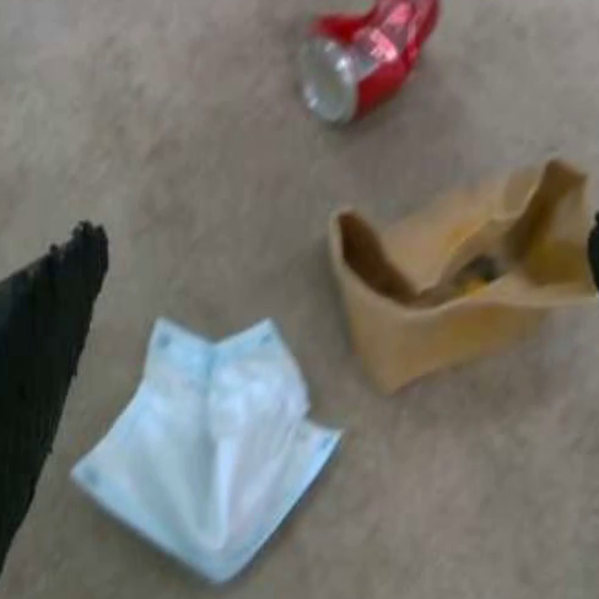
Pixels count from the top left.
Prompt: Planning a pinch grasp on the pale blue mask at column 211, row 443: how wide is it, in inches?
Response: 4.0 in.

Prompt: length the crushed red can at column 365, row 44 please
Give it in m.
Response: 0.134 m.

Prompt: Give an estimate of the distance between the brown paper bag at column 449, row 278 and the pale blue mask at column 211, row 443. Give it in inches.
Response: 6.6 in.

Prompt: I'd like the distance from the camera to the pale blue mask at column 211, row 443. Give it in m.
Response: 0.302 m.

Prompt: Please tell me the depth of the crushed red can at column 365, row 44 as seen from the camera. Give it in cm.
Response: 45.7 cm.

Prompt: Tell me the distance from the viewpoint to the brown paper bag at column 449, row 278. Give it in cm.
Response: 37.4 cm.

